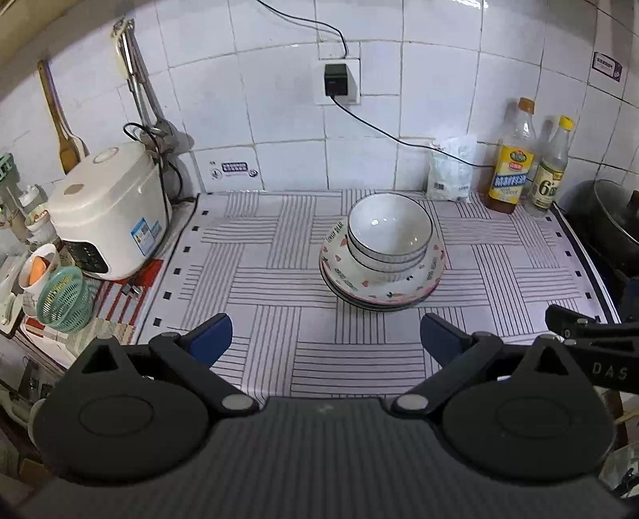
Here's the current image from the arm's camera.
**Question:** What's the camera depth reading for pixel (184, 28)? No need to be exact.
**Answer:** 391 mm

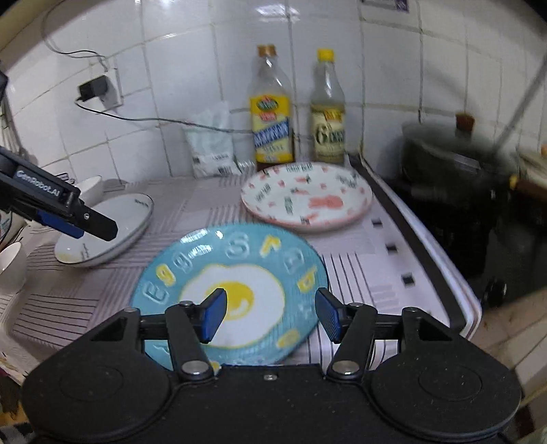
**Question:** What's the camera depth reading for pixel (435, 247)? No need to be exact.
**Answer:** 294 mm

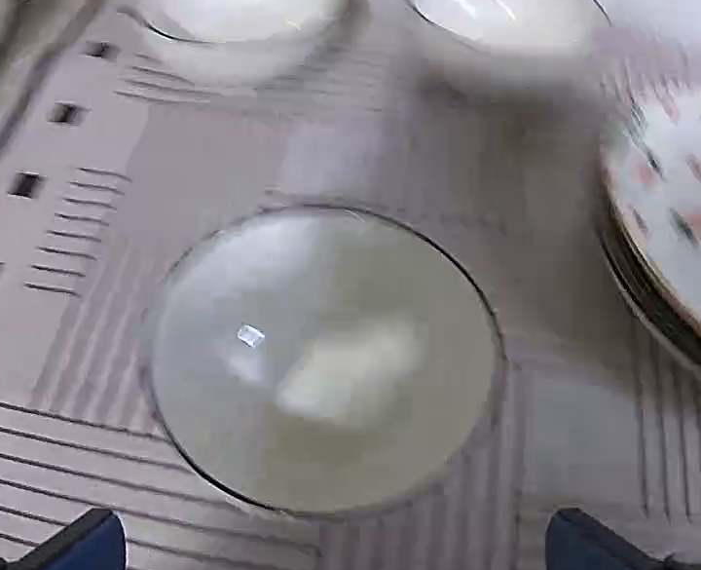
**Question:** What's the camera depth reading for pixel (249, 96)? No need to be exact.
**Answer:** 393 mm

